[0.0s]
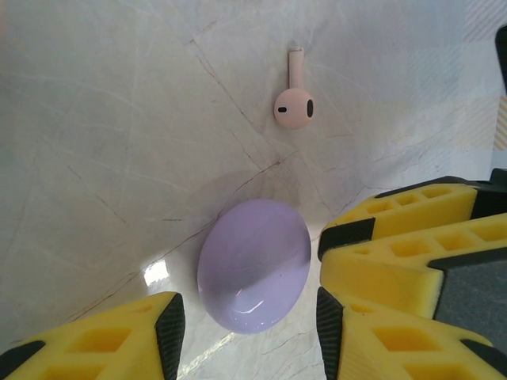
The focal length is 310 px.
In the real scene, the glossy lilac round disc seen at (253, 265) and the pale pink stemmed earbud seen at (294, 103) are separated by 61 mm, point to point.
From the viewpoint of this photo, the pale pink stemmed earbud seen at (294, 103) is 116 mm away.
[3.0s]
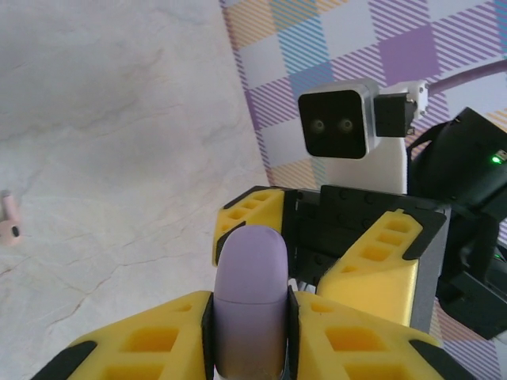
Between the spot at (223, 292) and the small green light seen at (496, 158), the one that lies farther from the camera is the small green light seen at (496, 158).
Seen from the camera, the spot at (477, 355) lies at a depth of 627 mm.
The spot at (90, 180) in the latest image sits 251 mm from the camera.
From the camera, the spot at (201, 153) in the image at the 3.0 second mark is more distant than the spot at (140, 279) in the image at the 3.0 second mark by 139 mm.
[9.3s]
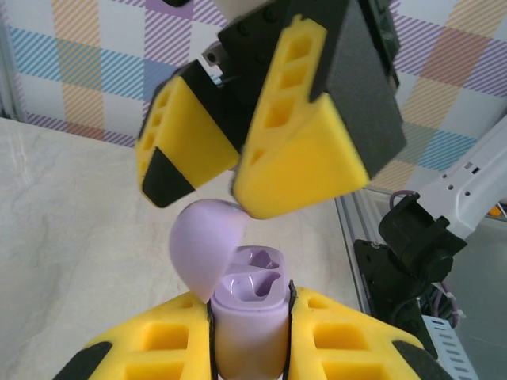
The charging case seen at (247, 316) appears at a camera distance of 69 mm.
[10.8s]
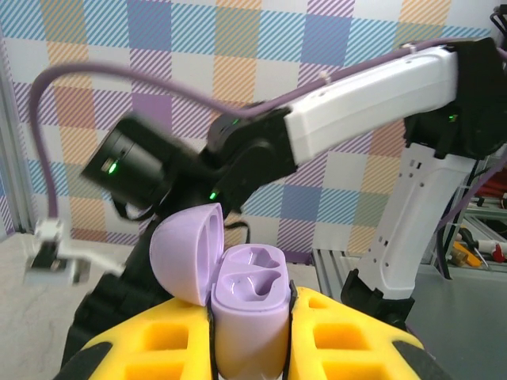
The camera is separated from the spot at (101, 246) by 711 mm.
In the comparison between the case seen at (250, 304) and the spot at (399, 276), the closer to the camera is the case seen at (250, 304).
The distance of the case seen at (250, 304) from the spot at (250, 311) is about 2 mm.
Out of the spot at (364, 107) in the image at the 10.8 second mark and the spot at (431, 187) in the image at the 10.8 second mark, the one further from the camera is the spot at (431, 187) in the image at the 10.8 second mark.
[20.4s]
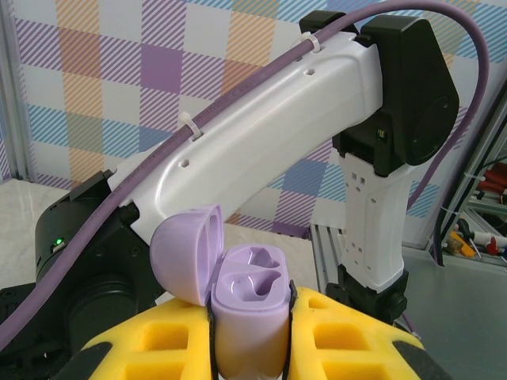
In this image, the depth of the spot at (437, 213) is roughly 731 mm.
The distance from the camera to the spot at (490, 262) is 764 mm.
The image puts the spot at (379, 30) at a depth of 181 mm.
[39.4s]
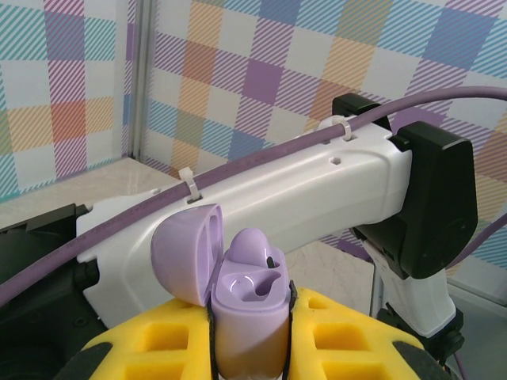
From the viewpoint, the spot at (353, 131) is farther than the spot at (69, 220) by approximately 25 mm.
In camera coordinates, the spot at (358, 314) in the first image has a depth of 74 mm.
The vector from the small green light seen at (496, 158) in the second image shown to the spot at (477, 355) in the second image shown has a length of 637 mm.
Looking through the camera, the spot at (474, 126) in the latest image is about 605 mm away.
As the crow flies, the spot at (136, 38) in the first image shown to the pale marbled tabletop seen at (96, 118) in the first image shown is 25 mm.
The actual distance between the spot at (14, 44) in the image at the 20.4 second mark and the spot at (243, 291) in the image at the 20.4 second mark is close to 831 mm.
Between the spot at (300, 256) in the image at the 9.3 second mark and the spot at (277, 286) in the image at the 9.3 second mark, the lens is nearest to the spot at (277, 286) in the image at the 9.3 second mark.
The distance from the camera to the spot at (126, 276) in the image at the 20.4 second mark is 166 mm.
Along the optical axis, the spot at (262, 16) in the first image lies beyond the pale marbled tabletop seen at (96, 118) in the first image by 33 mm.
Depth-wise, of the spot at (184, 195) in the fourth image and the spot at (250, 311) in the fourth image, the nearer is the spot at (250, 311) in the fourth image.
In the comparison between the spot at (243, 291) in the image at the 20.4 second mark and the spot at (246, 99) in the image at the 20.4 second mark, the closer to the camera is the spot at (243, 291) in the image at the 20.4 second mark.
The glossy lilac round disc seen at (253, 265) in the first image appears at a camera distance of 103 mm.
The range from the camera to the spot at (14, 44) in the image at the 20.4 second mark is 654 mm.
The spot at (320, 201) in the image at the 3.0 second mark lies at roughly 204 mm from the camera.
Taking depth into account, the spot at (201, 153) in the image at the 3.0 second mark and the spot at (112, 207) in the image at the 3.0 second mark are 172 mm apart.
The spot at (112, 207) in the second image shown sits 266 mm from the camera.
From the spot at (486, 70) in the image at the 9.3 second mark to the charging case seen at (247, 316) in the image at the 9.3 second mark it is 719 mm.
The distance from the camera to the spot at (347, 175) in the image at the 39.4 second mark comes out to 164 mm.
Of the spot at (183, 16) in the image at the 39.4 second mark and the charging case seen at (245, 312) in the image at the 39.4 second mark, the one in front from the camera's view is the charging case seen at (245, 312) in the image at the 39.4 second mark.
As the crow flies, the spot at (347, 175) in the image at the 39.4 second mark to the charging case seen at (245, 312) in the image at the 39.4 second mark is 115 mm.
